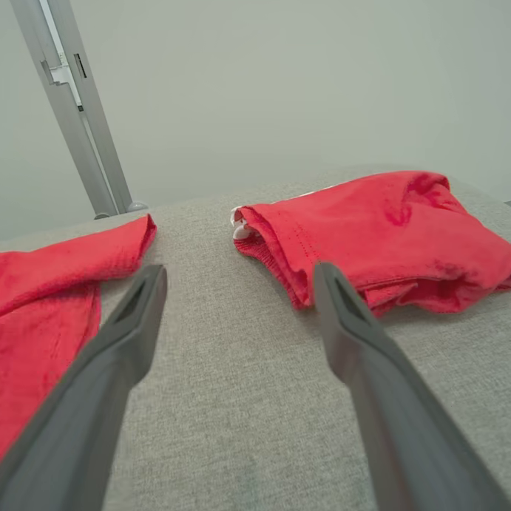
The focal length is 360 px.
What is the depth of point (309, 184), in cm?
40.7
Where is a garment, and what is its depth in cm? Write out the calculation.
Location: (385, 225)
Endpoints: (236, 246), (505, 240)
Size in the image = √((505 − 236)² + (246 − 240)²) = 269 px
Actual size ≈ 17.6 cm
Distance = focal length × actual size / size in the image = 360 × 17.6 / 269 = 23.6 cm
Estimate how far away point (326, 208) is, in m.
0.256
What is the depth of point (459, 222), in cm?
23.4
